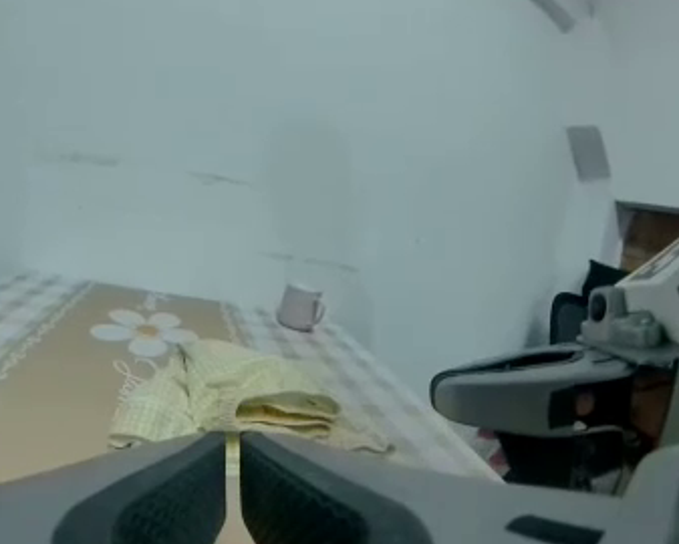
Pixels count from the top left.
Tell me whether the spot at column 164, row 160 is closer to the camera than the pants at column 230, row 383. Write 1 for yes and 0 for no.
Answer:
0
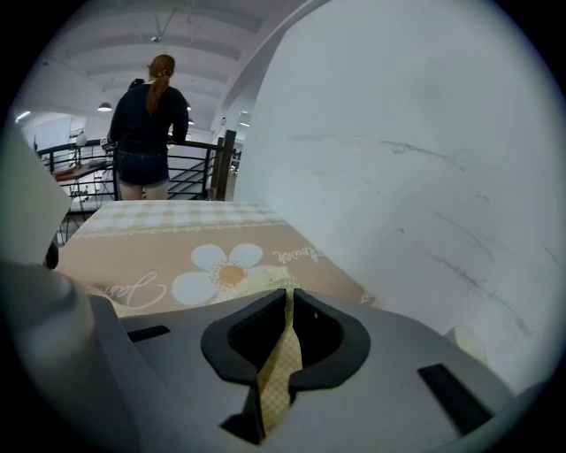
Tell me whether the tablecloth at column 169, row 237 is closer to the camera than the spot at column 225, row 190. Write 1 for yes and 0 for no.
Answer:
1
